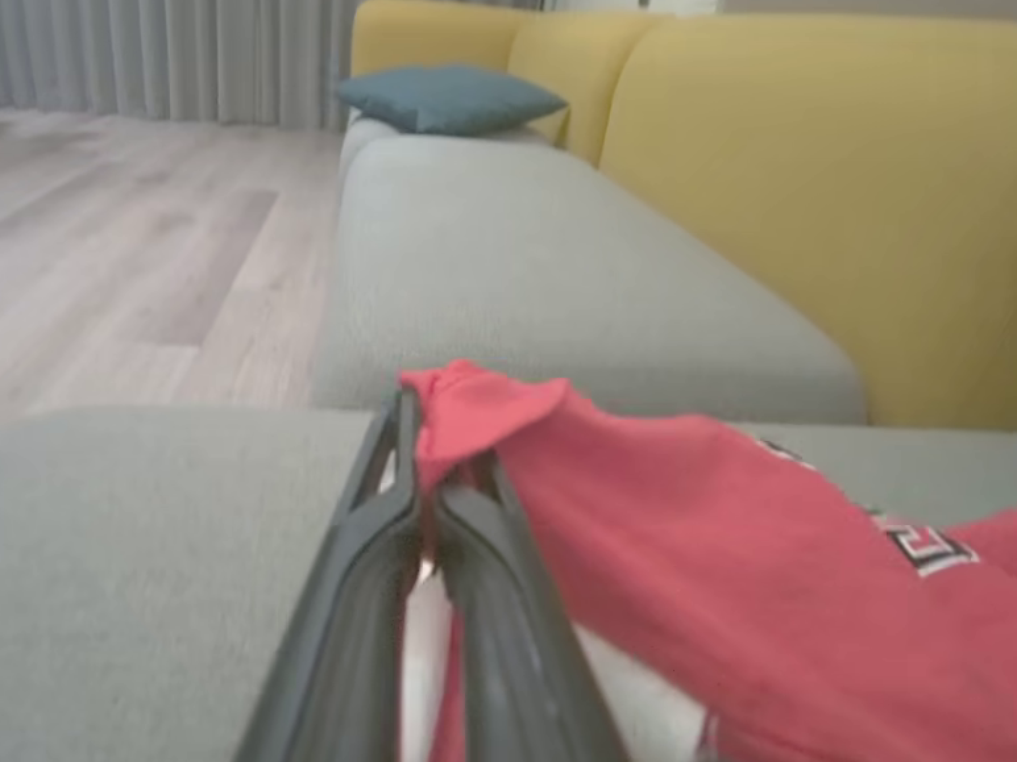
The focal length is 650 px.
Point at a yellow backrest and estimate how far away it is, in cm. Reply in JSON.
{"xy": [982, 182], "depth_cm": 58.9}
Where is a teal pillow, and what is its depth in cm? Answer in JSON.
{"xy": [455, 99], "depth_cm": 162.1}
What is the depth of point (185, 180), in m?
2.37
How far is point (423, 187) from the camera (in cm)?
105.2
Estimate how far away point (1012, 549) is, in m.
0.22
